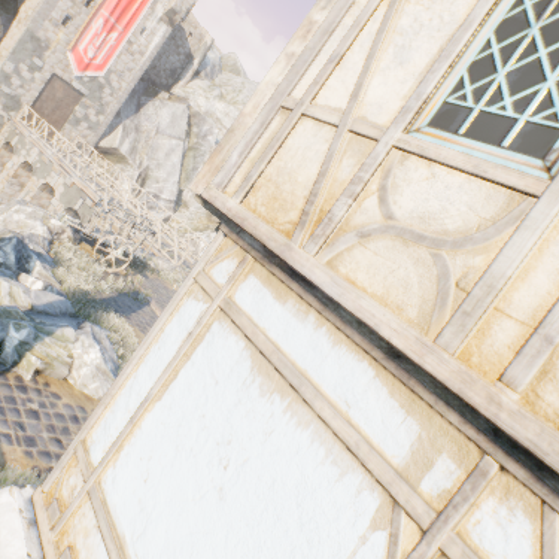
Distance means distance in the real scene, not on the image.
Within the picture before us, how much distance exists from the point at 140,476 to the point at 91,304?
23.7ft

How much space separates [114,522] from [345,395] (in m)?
2.05

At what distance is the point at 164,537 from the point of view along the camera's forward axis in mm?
3313

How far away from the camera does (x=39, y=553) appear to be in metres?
3.86

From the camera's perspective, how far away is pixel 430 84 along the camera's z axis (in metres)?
2.96

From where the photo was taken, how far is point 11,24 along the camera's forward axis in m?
26.5

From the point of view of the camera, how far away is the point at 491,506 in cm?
237

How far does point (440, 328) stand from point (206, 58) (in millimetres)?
45738

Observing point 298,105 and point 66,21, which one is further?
point 66,21

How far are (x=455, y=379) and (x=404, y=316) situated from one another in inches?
15.8

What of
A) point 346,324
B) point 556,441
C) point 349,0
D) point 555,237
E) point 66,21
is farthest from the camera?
point 66,21

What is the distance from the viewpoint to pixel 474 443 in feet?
7.95

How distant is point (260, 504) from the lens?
3.00 metres

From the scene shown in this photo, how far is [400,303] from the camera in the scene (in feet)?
8.76

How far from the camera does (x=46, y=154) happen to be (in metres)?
25.6

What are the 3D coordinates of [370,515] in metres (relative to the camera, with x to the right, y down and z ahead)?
(0.42, 1.14, 2.64)

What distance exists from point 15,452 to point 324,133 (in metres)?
5.45

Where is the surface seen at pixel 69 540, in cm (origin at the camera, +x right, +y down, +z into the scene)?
(-165, 200, 383)

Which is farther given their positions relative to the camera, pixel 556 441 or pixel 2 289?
pixel 2 289

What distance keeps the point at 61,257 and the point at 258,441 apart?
36.3 ft

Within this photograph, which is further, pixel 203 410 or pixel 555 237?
pixel 203 410

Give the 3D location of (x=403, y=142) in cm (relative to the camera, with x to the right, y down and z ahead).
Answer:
(74, -85, 295)

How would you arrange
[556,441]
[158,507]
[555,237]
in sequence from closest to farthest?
1. [556,441]
2. [555,237]
3. [158,507]
